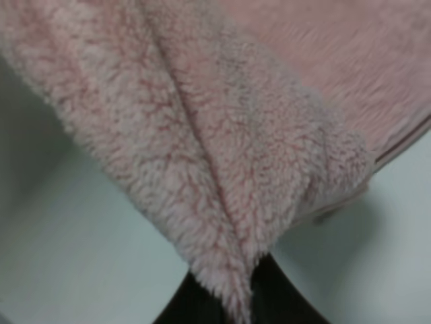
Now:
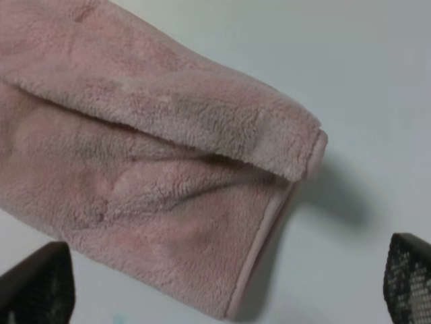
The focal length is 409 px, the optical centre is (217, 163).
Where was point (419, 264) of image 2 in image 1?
on the gripper
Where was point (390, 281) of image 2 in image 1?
on the gripper
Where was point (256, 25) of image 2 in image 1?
out of view
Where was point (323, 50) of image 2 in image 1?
out of view
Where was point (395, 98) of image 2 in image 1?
out of view
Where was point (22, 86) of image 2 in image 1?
out of view
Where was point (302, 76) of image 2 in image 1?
out of view
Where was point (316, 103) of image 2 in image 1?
out of view
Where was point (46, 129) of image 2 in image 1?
out of view
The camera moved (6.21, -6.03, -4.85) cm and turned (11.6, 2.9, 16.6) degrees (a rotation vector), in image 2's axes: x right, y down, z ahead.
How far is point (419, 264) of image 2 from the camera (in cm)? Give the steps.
In image 1: it moves with the camera, so can't triangulate
Depth by eye ≈ 9.6 cm
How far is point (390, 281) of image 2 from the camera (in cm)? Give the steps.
In image 1: it moves with the camera, so can't triangulate
Depth by eye ≈ 11.2 cm
